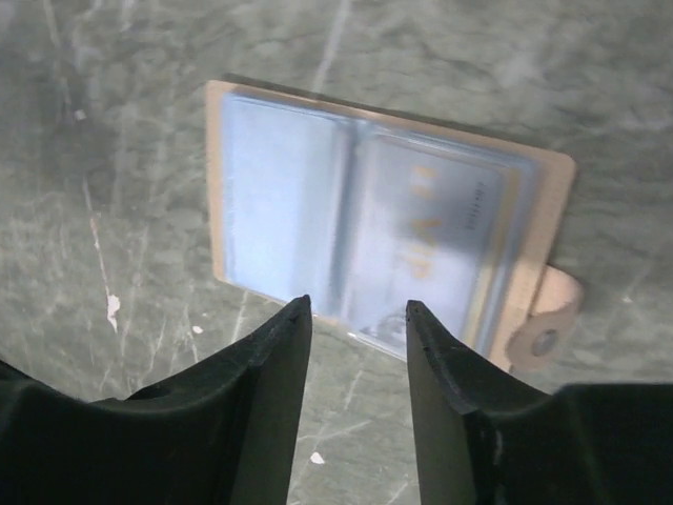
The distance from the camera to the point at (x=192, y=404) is 6.4 cm.
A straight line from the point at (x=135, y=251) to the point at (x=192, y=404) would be 25.3 cm long.
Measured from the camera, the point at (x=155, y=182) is 26.2 cm away.
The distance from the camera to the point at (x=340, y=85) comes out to 18.3 cm.
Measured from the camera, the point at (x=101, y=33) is 24.2 cm away.
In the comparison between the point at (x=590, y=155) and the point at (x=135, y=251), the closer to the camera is the point at (x=590, y=155).
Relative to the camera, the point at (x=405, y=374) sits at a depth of 21.7 cm.
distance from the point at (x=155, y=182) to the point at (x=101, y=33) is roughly 7.9 cm
